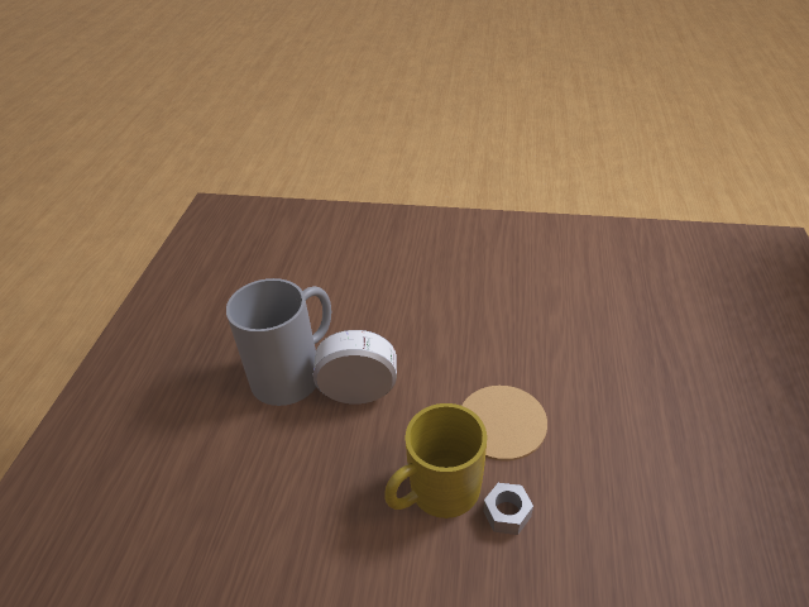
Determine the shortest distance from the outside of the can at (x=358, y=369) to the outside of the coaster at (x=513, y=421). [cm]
About 7.4cm.
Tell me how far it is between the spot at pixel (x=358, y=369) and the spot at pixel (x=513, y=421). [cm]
About 17.0cm.
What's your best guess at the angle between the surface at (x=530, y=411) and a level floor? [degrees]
About 0°.
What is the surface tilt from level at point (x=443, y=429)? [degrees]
About 89°.
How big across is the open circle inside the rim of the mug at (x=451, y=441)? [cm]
About 6.3cm.
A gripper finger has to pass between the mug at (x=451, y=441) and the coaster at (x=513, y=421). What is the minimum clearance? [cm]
About 1.5cm.
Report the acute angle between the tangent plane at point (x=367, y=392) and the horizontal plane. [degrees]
About 90°.
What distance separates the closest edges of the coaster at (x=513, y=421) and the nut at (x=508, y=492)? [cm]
About 3.7cm.
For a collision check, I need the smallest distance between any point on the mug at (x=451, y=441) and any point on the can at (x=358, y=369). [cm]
About 7.7cm.
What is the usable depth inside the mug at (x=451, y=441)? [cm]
About 7.9cm.
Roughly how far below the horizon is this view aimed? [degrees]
About 43°.
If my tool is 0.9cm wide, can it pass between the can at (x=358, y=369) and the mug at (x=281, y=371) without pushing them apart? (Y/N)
N.
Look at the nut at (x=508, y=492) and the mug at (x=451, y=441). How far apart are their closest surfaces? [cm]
About 0.9cm.
